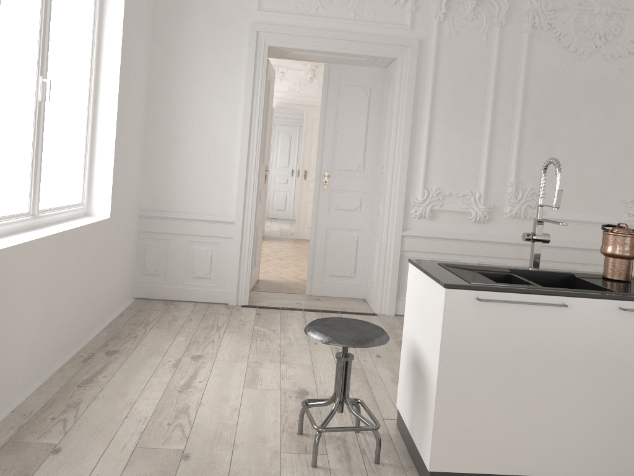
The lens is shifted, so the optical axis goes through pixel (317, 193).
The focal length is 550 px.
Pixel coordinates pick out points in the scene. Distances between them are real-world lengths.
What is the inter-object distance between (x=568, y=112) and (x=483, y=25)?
117cm

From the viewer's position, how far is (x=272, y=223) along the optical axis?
12899 millimetres

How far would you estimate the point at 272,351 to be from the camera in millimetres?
3897

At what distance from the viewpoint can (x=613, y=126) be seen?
528 centimetres

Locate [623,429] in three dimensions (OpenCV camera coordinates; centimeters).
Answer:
(130, 99, 231)

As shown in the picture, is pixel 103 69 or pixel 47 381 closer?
pixel 47 381

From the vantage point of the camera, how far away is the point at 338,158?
5.69 metres

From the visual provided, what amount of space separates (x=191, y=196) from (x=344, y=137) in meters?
1.69

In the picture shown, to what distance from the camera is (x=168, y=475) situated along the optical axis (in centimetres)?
226

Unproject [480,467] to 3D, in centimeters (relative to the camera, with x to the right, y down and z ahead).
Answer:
(68, 113, 228)

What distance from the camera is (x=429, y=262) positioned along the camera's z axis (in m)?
2.78

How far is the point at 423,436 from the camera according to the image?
7.76 ft

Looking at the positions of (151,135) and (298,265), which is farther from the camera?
(298,265)

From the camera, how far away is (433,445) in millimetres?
2259

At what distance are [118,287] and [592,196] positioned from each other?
4.44 m

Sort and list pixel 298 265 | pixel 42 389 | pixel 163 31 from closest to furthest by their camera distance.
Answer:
pixel 42 389 < pixel 163 31 < pixel 298 265

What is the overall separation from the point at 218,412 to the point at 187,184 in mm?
2589

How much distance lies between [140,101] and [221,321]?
6.60 feet

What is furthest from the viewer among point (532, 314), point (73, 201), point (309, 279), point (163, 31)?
point (309, 279)

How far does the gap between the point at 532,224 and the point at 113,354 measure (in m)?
3.88

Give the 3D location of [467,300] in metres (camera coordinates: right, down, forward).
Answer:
(0.62, 0.44, 2.24)

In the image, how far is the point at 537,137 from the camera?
5.24 metres
